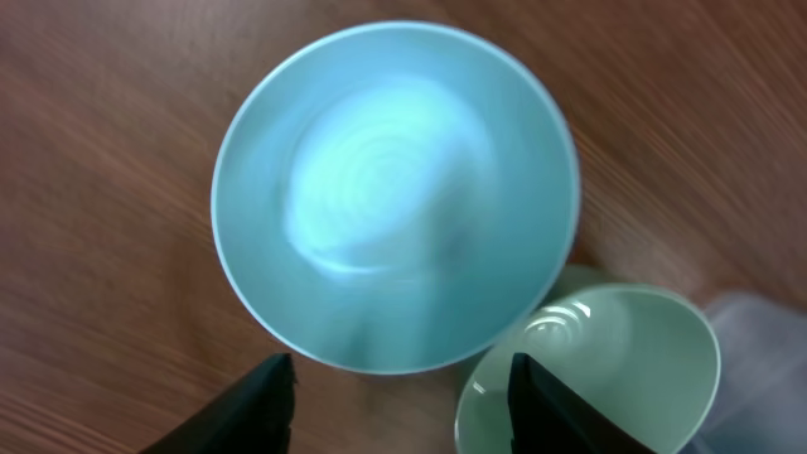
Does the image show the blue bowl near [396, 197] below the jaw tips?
no
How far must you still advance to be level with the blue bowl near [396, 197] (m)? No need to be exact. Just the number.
0.09
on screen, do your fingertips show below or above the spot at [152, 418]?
above
